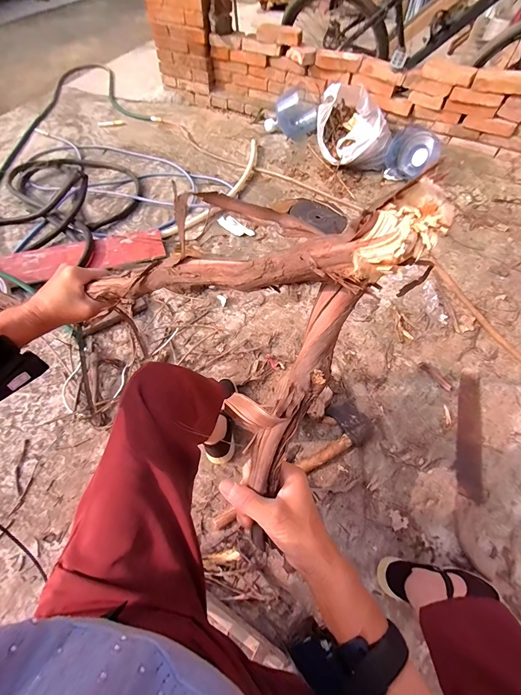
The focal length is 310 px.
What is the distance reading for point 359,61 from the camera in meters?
1.632

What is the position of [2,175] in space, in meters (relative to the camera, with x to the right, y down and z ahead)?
(-1.304, -0.867, 1.588)

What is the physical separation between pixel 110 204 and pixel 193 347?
95.3 centimetres

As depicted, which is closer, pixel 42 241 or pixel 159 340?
pixel 159 340

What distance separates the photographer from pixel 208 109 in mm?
2098

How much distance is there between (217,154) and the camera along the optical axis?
71.43 inches

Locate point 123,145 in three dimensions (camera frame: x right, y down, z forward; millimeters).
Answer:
(-813, -1197, 1861)

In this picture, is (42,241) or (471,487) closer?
(471,487)

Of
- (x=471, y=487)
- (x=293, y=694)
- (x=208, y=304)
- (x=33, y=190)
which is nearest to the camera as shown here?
(x=293, y=694)

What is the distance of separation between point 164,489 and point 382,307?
3.283 ft

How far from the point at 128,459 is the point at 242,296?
84.6 centimetres

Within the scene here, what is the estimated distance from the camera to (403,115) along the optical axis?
1.676 m

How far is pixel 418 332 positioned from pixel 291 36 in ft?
5.794

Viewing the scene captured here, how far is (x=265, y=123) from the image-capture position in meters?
1.882

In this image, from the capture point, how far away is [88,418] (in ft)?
2.997

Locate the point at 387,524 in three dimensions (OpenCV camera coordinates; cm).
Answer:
(31.9, 44.2, 78.8)

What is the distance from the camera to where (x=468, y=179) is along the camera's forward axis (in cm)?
160.2

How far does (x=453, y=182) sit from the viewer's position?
1593 millimetres

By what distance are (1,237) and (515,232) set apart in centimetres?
225.8

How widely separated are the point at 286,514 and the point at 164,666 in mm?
154

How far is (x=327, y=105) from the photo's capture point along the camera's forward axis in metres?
1.648

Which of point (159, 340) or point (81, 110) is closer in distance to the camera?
point (159, 340)

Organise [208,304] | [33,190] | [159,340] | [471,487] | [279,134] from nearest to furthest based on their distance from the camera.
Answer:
1. [471,487]
2. [159,340]
3. [208,304]
4. [33,190]
5. [279,134]
